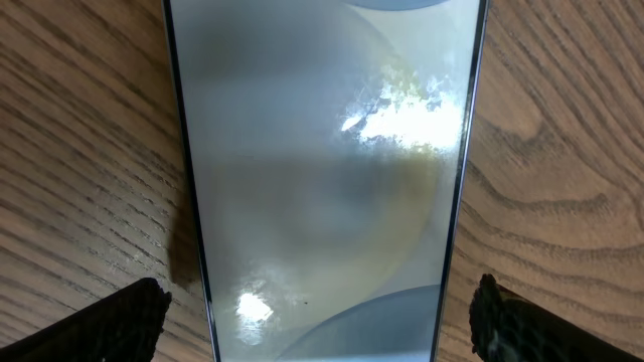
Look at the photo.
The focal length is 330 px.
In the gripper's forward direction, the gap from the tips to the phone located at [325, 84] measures 1.3 cm.
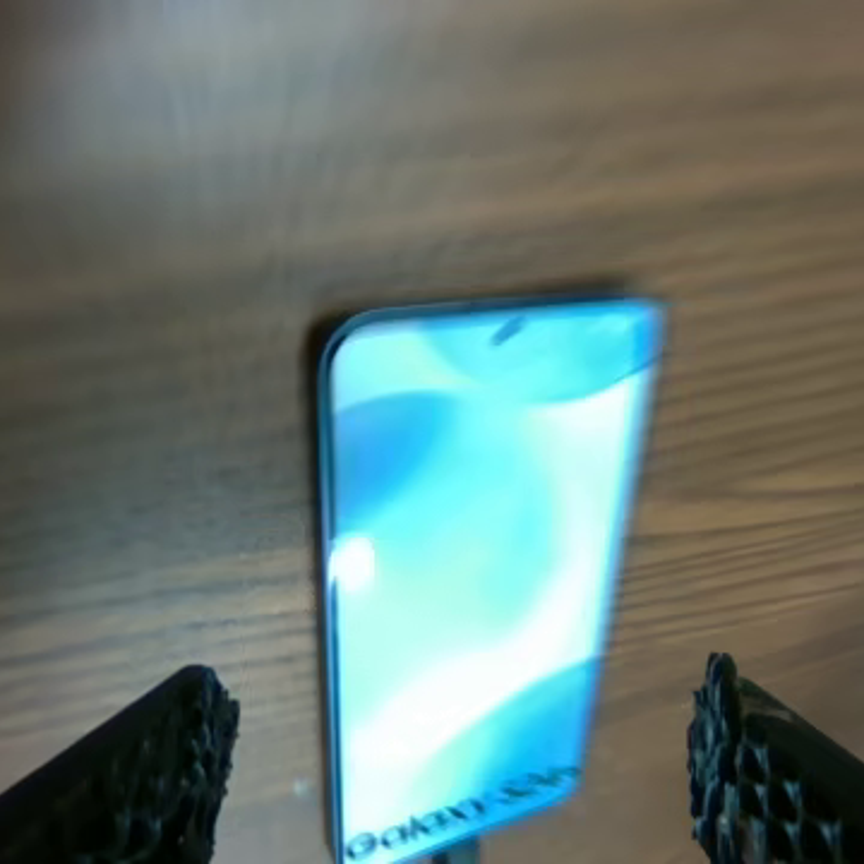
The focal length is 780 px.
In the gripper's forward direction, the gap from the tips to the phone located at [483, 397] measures 7.5 cm.
